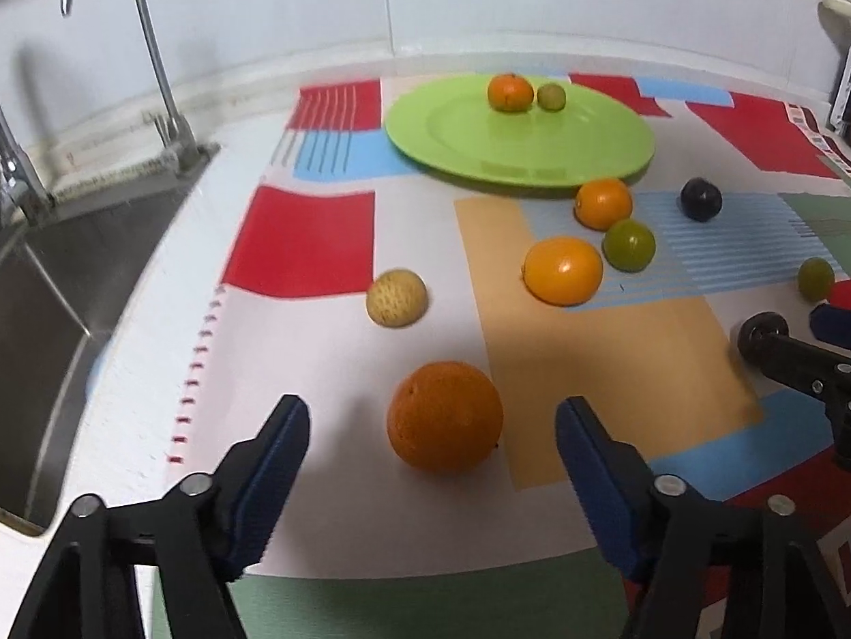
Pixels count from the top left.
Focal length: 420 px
spatial distance the green plate at (446,126) to the orange at (446,416)	26.2 cm.
nearest to cam (the green plate|the orange at (446,416))	The orange.
the orange at (446,416) width estimate	3.8 cm.
